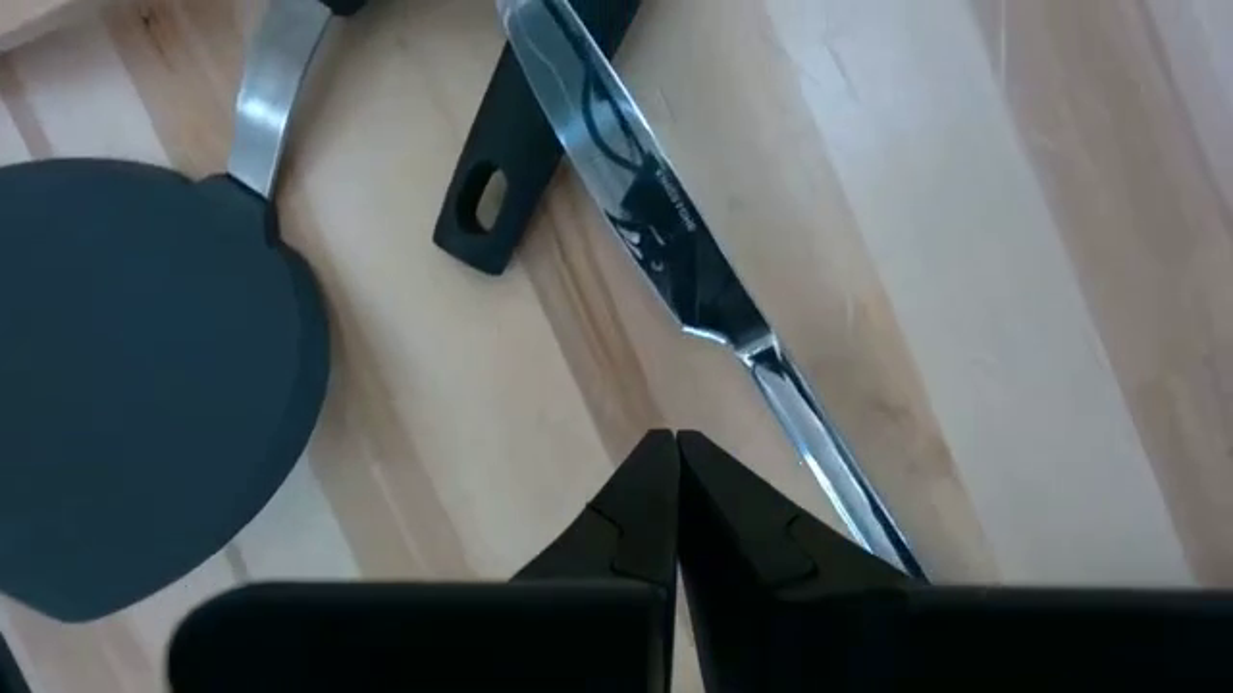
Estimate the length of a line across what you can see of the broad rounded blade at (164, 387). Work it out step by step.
True span ≈ 11.6 cm
Opposite edges: (164, 168), (164, 586)
Span in the image = 586 - 168 = 418 px
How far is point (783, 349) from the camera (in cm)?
17.0
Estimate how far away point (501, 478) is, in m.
0.188
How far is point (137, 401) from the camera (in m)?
0.155
